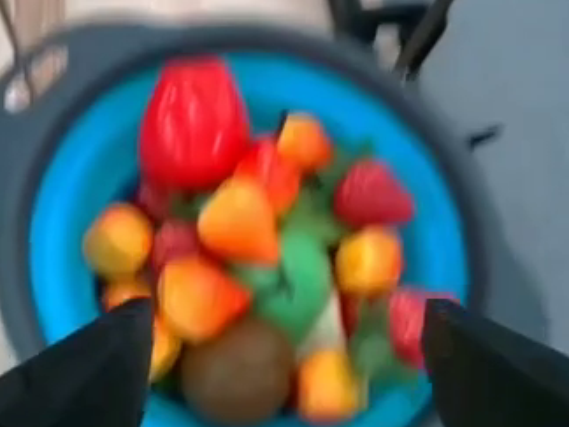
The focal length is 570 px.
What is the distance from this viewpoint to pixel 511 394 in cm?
8.0

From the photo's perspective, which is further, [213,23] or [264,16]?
[264,16]

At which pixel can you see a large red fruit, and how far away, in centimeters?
[194, 123], 24.3 centimeters

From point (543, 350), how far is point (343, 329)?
0.168 metres

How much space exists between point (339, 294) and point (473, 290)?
0.181 ft

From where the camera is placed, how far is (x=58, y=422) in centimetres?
6.3

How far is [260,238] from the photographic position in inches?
9.00

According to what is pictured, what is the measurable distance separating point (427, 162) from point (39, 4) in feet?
0.955

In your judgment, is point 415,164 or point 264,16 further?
point 264,16

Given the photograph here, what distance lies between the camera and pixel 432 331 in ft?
0.346

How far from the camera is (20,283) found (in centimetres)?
19.8

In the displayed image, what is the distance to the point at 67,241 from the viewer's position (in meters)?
0.231

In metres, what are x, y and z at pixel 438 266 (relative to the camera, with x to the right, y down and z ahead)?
(0.066, 0.023, 0.256)

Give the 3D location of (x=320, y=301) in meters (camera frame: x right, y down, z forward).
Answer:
(0.015, 0.037, 0.244)

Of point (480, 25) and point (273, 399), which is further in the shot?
point (480, 25)

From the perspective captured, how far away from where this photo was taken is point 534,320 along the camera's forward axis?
0.762 ft

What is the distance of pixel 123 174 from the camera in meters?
0.267

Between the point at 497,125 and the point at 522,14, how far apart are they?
15.39 inches
